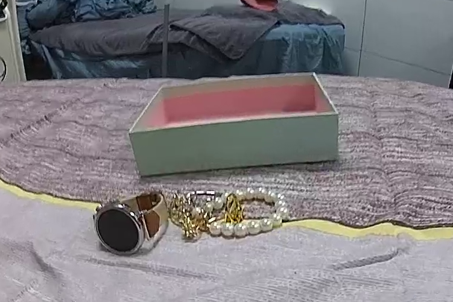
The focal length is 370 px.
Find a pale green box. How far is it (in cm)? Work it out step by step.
Position in the image: (169, 143)
Edges: (129, 131), (338, 114)
Size in the image = sqrt((338 - 129)^2 + (131 - 114)^2) = 210 px
True size ≈ 19.5 cm
Depth = focal length * true size / size in the image = 370 * 19.5 / 210 = 34.4 cm
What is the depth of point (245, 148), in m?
0.343
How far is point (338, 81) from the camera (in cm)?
55.9
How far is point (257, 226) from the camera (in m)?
0.267
